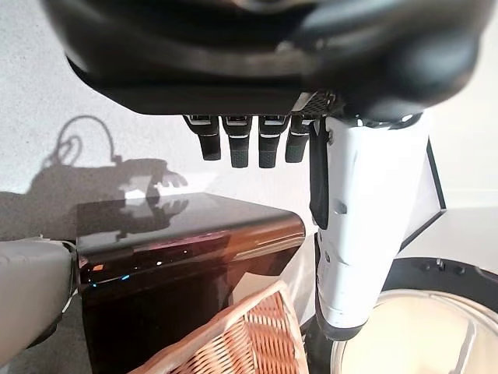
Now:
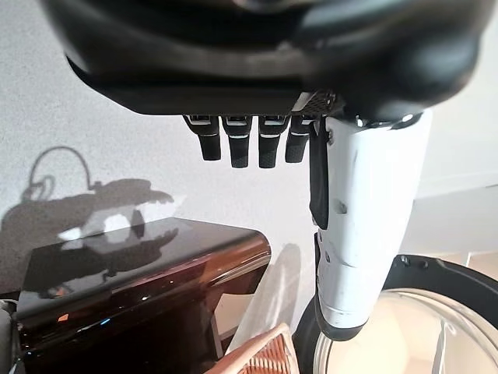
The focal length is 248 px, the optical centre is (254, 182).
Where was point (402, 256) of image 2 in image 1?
[438, 260]
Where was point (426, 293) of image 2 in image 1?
[458, 298]
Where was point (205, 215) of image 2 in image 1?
[234, 195]
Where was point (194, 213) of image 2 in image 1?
[224, 192]
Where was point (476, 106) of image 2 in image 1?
out of view
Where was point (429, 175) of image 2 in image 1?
[467, 186]
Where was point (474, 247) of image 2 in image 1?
out of view
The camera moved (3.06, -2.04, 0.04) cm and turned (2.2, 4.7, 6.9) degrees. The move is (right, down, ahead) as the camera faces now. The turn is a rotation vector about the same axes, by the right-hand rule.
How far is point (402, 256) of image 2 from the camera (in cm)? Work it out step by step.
In image 1: (438, 260)
Lens distortion: small
With the camera's turn undone = (438, 260) rotated by (-2.2, -4.7, -6.9) degrees = (418, 245)
Shift in x = 418 - 402 = 16 px
Pixels from centre = 418 - 254 = 164 px
Depth = (focal length · move right - pixels from centre · move ahead) / shift = (248 · 3.06 - 164 · 0.04) / 16 = (758.88 - 6.56) / 16 = 752.32 / 16 = 47.0 cm
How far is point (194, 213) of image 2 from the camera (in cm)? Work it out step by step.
In image 1: (224, 192)
Lens distortion: small
With the camera's turn undone = (224, 192) rotated by (-2.2, -4.7, -6.9) degrees = (205, 207)
Shift in x = 205 - 194 = 11 px
Pixels from centre = 205 - 254 = -49 px
Depth = (focal length · move right - pixels from centre · move ahead) / shift = (248 · 3.06 - (-49) · 0.04) / 11 = (758.88 - (-1.96)) / 11 = 760.84 / 11 = 69.2 cm
